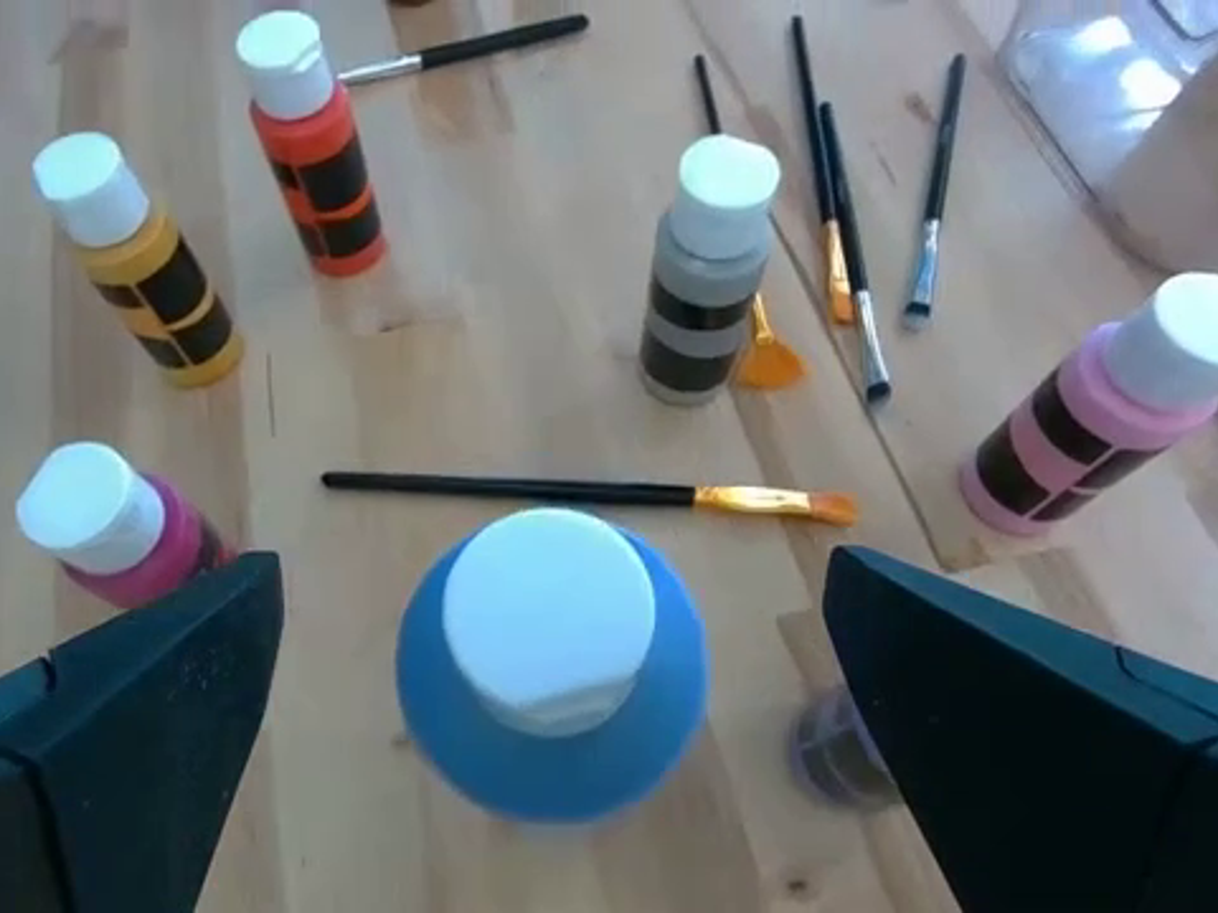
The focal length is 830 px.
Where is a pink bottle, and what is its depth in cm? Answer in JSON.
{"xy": [1130, 394], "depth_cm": 20.2}
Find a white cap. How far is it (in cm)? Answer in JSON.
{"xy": [549, 592], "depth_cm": 10.4}
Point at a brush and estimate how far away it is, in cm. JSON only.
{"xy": [737, 498], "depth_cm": 27.6}
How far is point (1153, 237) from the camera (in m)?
0.304
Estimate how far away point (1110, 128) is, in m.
0.330
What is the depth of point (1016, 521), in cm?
26.0
